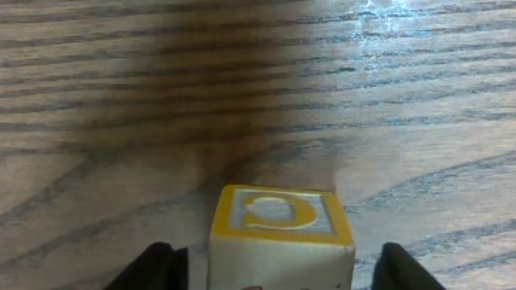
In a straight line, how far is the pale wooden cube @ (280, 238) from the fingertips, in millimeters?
Approximately 10 millimeters.
